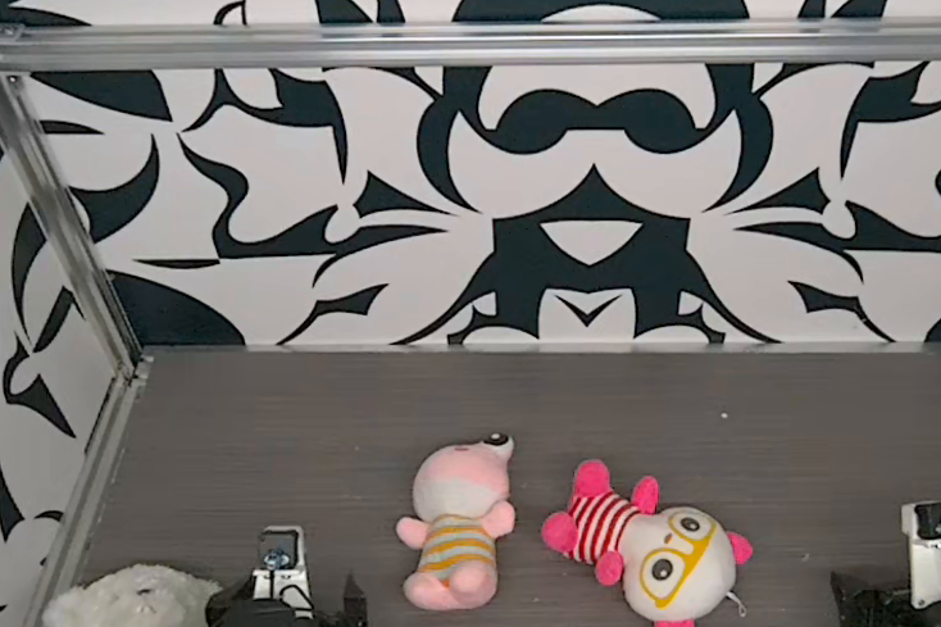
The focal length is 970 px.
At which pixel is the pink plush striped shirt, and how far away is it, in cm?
(466, 503), 99.5 cm
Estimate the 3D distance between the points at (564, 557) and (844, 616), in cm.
28.5
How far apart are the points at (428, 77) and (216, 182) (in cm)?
27.7
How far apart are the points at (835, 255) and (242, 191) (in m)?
0.70
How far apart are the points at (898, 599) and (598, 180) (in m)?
0.55
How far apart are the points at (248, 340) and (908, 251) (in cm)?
83.6
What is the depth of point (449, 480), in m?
1.00
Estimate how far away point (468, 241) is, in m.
1.15
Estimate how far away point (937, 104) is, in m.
1.02
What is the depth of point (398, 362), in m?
1.25
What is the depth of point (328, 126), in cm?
102.7
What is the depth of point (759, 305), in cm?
122.6
